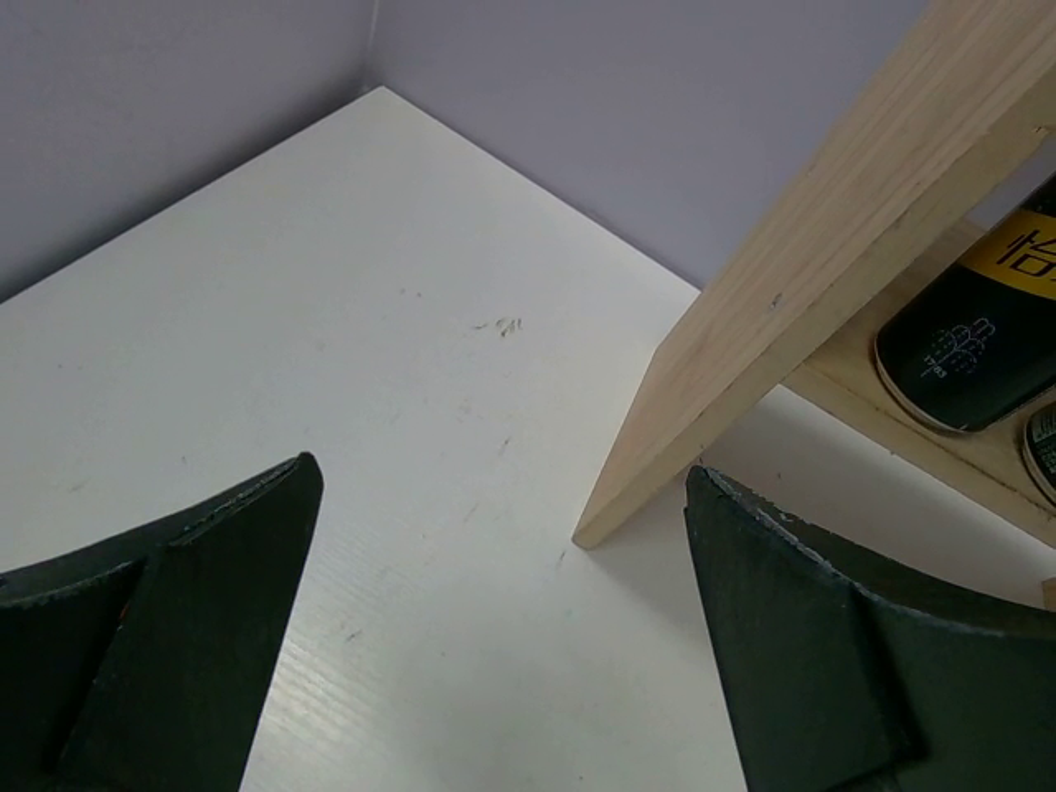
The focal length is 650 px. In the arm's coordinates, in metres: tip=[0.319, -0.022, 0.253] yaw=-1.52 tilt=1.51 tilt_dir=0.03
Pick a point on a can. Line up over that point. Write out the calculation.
Can: at (974, 330)
Going straight down, the gripper lands at: (357, 688)
Offset right in the image ~ 0.162 m
Offset up in the image ~ 0.079 m
Image right, in the arm's axes = (cos(yaw), sin(yaw)) = (cos(-1.52), sin(-1.52)) = (0.051, -0.999)
Image up, in the arm's axes = (-sin(yaw), cos(yaw)) = (0.999, 0.051)
Move = offset right * image right + offset up * image up = 0.162 * (0.051, -0.999) + 0.079 * (0.999, 0.051) = (0.087, -0.158) m
Goal = tip + move = (0.319, -0.022) + (0.087, -0.158) = (0.406, -0.180) m
Distance to move = sqrt(0.087**2 + (-0.158)**2) = 0.180 m
Already lined up (within 0.02 m)? 0.180 >= 0.02, so no
